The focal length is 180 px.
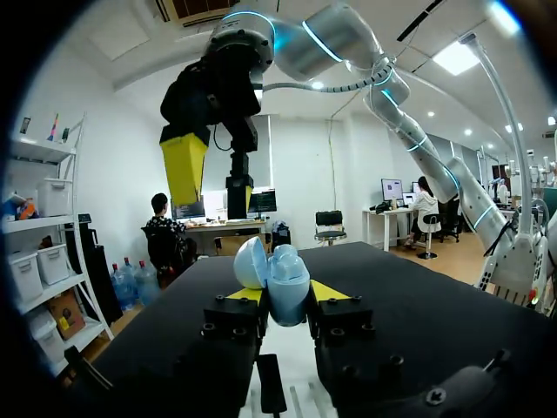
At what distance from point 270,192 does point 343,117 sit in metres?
1.94

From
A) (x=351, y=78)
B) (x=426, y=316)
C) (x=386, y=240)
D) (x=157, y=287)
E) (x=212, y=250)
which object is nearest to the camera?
(x=426, y=316)

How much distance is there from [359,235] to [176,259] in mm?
2689

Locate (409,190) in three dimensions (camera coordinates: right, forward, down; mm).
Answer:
(2351, 2952, -431)

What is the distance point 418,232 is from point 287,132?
2716mm

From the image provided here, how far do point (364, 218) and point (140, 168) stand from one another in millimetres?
3529

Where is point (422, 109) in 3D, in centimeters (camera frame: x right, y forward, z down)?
(235.0, 215.4, -179.7)

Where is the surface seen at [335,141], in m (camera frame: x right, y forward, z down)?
(0.844, 2.974, -1.248)

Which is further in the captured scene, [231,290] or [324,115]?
[324,115]

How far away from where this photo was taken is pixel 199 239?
2668 millimetres

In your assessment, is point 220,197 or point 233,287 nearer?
point 233,287

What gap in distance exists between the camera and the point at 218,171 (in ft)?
9.37

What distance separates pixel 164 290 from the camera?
1.179ft

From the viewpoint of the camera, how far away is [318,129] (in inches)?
116.26

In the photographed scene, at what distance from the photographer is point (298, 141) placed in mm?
2926

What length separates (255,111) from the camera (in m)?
0.17

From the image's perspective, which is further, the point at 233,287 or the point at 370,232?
the point at 370,232

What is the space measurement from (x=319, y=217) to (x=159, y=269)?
198.1 cm

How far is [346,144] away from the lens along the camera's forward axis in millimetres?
2967

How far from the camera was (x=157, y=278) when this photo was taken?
5.085 ft

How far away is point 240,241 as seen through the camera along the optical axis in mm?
1431

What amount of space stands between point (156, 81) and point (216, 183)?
6.282 feet

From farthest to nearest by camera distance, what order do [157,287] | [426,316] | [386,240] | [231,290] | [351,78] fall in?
[386,240]
[351,78]
[157,287]
[231,290]
[426,316]
